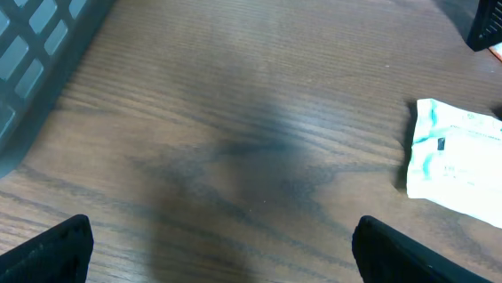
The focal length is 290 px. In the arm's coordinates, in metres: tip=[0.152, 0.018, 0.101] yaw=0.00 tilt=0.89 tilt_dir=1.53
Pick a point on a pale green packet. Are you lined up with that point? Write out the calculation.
Pale green packet: pixel (454, 178)
Spot straight below the gripper: (211, 249)
Offset right in the picture ≈ 0.175 m
Offset up in the picture ≈ 0.048 m
Picture right, in the arm's axes = (cos(yaw), sin(yaw)) = (cos(0.00), sin(0.00)) = (1.000, 0.000)
Picture up, in the arm's axes = (-sin(yaw), cos(yaw)) = (0.000, 1.000)
Move = offset right * picture right + offset up * picture up = 0.175 * (1.000, 0.000) + 0.048 * (0.000, 1.000) = (0.175, 0.048) m
Target = tip + move = (0.152, 0.018) + (0.175, 0.048) = (0.327, 0.066) m
Distance to move = sqrt(0.175^2 + 0.048^2) = 0.181 m
Lined up (within 0.02 m)? 0.181 >= 0.02, so no
